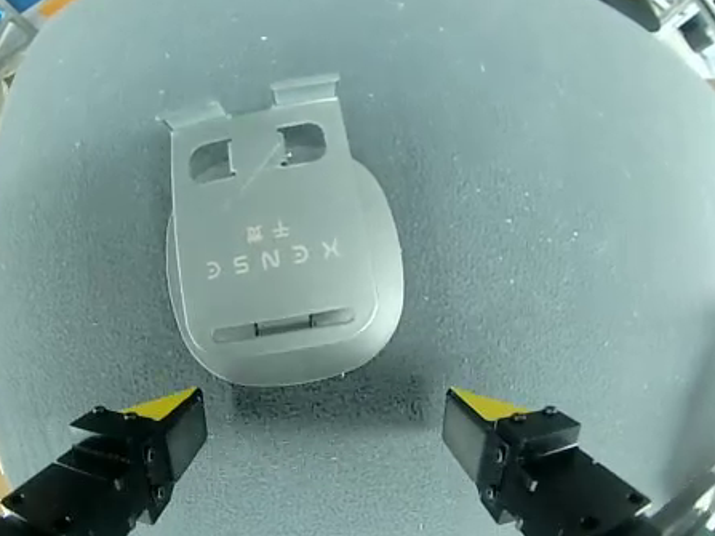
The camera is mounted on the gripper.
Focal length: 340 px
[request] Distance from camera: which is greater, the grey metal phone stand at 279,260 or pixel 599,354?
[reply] Pixel 599,354, by depth.
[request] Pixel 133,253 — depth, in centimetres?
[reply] 11.2 centimetres, roughly.
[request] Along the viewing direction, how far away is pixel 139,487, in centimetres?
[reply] Estimated at 5.3 centimetres.
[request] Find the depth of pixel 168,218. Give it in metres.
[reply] 0.114 metres, roughly.
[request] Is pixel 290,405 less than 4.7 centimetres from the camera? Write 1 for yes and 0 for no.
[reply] 0
